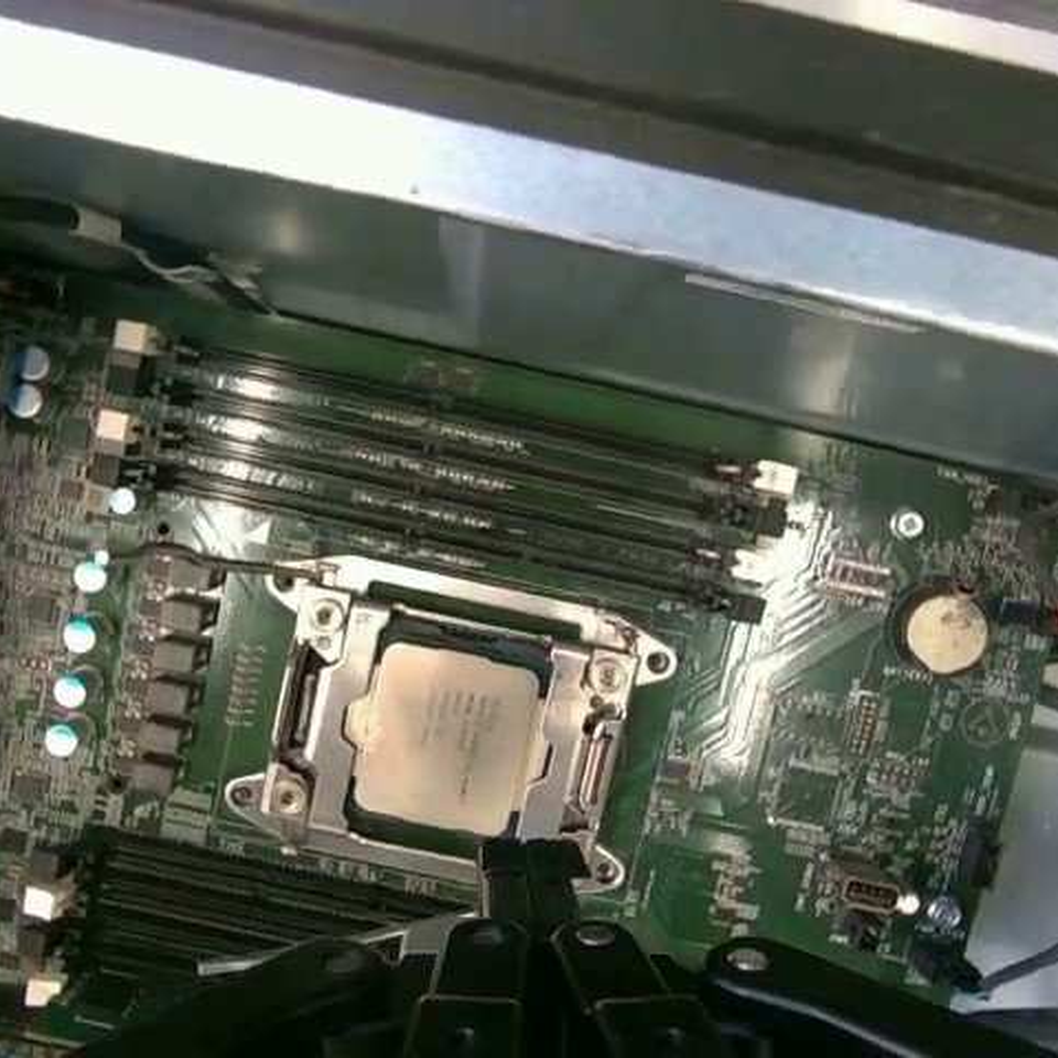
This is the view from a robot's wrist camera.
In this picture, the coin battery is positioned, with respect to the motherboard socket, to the right.
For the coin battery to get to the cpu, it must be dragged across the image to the left.
